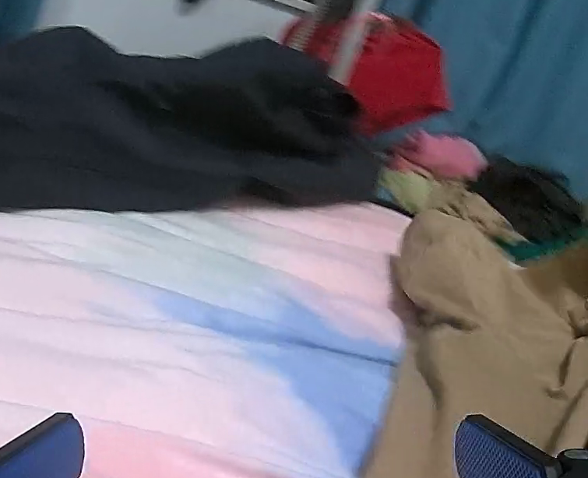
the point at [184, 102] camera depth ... 44.6 cm
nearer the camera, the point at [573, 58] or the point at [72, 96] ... The point at [72, 96]
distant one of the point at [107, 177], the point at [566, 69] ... The point at [566, 69]
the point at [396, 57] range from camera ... 124.3 cm
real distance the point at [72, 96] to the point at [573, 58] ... 156.6 cm
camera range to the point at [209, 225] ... 43.7 cm
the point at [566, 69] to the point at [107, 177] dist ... 153.8 cm
